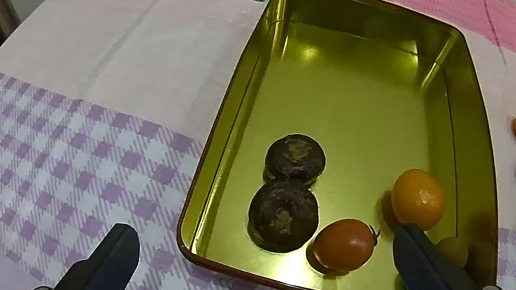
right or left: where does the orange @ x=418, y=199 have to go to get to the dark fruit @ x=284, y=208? left
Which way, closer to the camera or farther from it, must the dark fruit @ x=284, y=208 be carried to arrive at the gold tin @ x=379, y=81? farther
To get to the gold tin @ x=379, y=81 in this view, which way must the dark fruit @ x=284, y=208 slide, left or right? right
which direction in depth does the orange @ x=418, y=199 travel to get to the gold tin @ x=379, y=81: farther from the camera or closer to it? farther
